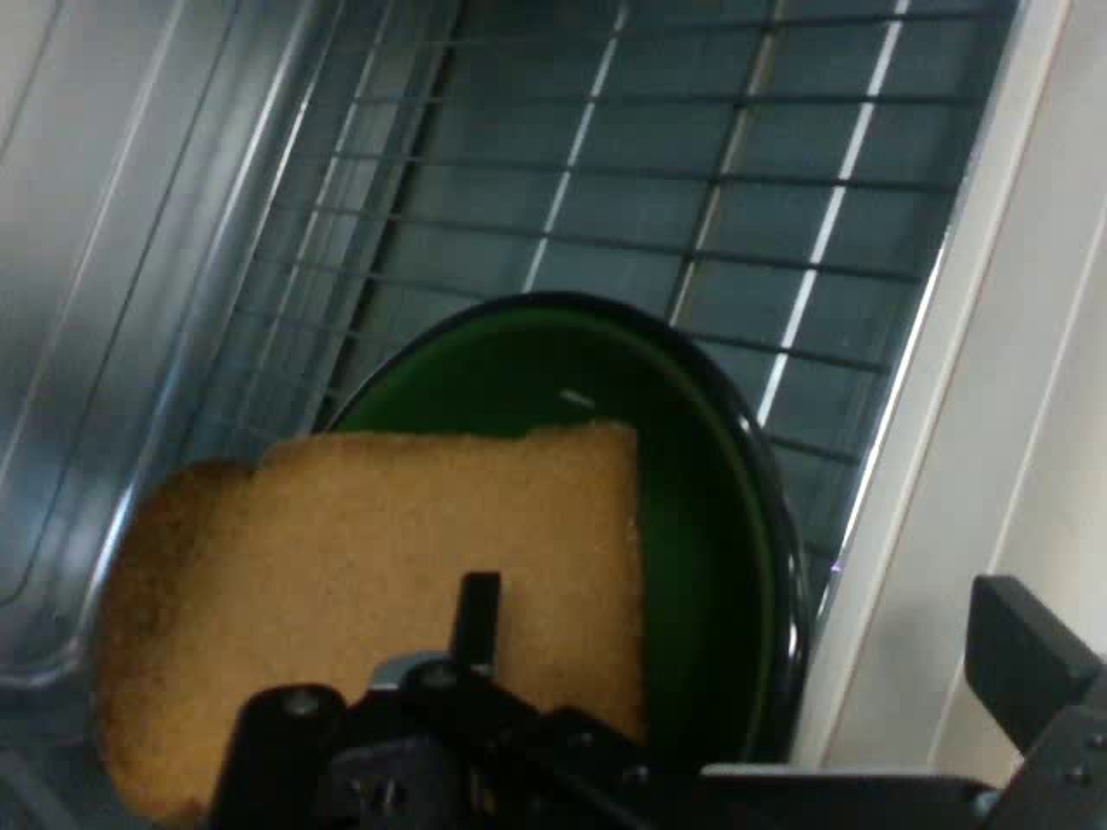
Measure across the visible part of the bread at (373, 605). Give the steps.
Actual size ≈ 14.1 cm
Edge pixels: (96, 658), (638, 556)
Size in the image = √((638 − 96)² + (658 − 556)²) = 552 px
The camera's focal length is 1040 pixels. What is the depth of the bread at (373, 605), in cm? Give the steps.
Distance = focal length × actual size ÷ size in the image = 1040 × 14.1 ÷ 552 = 26.6 cm
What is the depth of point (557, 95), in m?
0.409
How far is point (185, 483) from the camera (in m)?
0.287
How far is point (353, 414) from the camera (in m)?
0.306
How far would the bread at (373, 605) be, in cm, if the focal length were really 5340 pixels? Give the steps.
Distance = focal length × actual size ÷ size in the image = 5340 × 14.1 ÷ 552 = 136.4 cm
